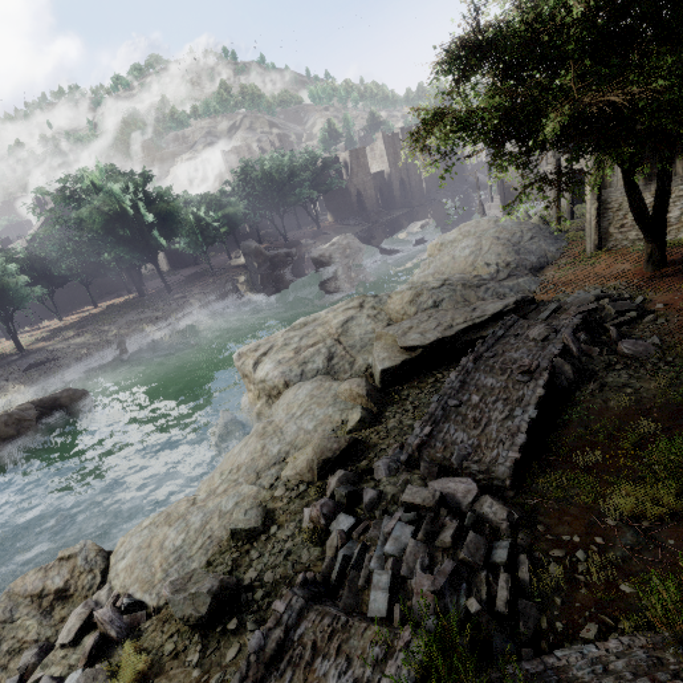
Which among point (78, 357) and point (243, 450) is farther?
point (78, 357)

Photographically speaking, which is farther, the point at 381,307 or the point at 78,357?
the point at 78,357

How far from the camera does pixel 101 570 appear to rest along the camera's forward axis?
900cm

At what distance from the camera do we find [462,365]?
413 inches

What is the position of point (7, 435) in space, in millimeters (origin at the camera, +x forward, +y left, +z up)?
(17971, 14609, -4075)

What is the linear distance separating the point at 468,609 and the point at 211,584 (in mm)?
3875

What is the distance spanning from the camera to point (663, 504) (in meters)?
5.84

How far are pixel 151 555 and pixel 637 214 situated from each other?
55.1 ft

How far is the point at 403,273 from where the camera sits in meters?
36.3

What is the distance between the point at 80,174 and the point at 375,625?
4387cm

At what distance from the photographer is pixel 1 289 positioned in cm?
2744

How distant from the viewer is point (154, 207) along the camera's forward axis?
37881 mm

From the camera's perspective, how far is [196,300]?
125ft

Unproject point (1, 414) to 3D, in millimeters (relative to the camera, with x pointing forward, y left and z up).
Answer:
(17899, 14826, -3148)

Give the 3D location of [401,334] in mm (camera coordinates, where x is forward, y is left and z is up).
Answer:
(13553, -1854, 246)

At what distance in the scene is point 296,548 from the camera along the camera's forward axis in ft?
24.4

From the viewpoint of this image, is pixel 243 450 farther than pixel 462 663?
Yes

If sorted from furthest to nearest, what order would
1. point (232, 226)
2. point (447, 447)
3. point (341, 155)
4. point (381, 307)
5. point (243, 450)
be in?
1. point (341, 155)
2. point (232, 226)
3. point (381, 307)
4. point (243, 450)
5. point (447, 447)

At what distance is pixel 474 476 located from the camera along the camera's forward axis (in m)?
7.68

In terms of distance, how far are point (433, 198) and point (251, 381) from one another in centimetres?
7102

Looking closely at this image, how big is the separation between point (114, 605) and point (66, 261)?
130 ft

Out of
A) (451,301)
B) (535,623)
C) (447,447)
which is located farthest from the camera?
(451,301)

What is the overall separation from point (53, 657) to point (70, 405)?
51.6 feet
